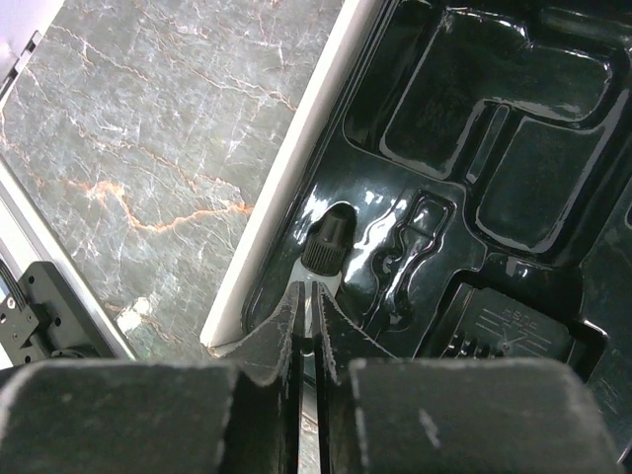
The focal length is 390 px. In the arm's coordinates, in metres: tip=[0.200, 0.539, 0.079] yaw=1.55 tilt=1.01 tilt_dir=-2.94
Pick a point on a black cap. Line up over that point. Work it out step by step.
Black cap: pixel (323, 256)
Going straight down, the gripper lands at: (316, 291)
Offset right in the image ≈ 0.004 m
Offset up in the image ≈ 0.014 m
Image right, in the arm's axes = (cos(yaw), sin(yaw)) = (cos(1.55), sin(1.55)) = (0.021, 1.000)
Image up, in the arm's axes = (-sin(yaw), cos(yaw)) = (-1.000, 0.021)
Move = offset right × image right + offset up × image up = 0.004 × (0.021, 1.000) + 0.014 × (-1.000, 0.021) = (-0.014, 0.004) m
Target = tip + move = (0.200, 0.539) + (-0.014, 0.004) = (0.186, 0.543) m
Distance to move = √((-0.014)² + 0.004²) = 0.015 m
Lined up before moving (within 0.02 m)? 0.015 < 0.02, so yes
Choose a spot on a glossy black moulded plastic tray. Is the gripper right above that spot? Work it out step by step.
Glossy black moulded plastic tray: pixel (504, 212)
Going straight down, the gripper lands at: (316, 291)
Offset right in the image ≈ 0.072 m
Offset up in the image ≈ 0.029 m
Image right, in the arm's axes = (cos(yaw), sin(yaw)) = (cos(1.55), sin(1.55)) = (0.021, 1.000)
Image up, in the arm's axes = (-sin(yaw), cos(yaw)) = (-1.000, 0.021)
Move = offset right × image right + offset up × image up = 0.072 × (0.021, 1.000) + 0.029 × (-1.000, 0.021) = (-0.027, 0.073) m
Target = tip + move = (0.200, 0.539) + (-0.027, 0.073) = (0.173, 0.612) m
Distance to move = √((-0.027)² + 0.073²) = 0.078 m
Lined up (within 0.02 m)? 0.078 ≥ 0.02, so no
